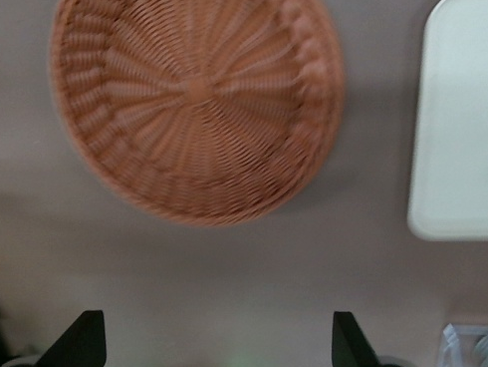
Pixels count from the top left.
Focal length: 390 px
1. what's the in-plane offset to the basket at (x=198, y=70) from the tool tip's line
Answer in a sentence.
41 mm to the left and 139 mm up should do it.
2. How far ahead of the fingertips, along the gripper's axis, is the basket? Tell me briefly.
272 mm in the pointing direction.
